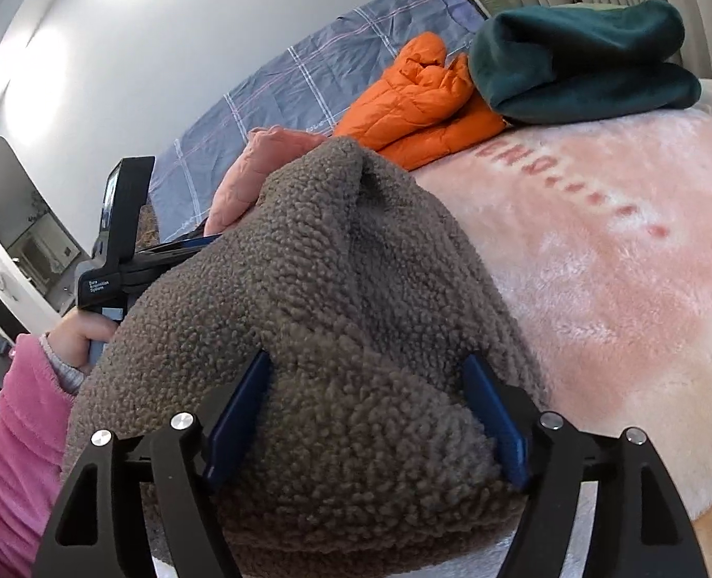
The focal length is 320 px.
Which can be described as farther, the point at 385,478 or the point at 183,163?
the point at 183,163

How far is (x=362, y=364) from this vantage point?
96 millimetres

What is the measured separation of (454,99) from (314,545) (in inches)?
14.11

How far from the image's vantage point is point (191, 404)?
0.316 feet

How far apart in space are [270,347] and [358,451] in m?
0.047

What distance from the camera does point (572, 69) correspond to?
18.5 centimetres

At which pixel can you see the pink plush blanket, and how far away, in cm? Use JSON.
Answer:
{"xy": [635, 302], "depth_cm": 10.9}

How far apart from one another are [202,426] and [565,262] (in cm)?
18.3

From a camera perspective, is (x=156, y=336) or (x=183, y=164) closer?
(x=156, y=336)

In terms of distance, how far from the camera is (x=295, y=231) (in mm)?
123

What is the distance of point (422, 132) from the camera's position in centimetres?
30.9

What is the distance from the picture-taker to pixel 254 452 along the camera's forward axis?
0.083m

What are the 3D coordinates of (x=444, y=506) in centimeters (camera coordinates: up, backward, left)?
(-6.0, -7.0, -2.3)

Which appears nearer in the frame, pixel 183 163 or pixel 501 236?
pixel 501 236

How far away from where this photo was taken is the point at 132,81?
3.259 feet

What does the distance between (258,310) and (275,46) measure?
4.429 ft

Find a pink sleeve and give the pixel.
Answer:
(8, 437)

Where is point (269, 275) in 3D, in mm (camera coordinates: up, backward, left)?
(5, -116, 32)

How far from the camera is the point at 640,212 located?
125 millimetres
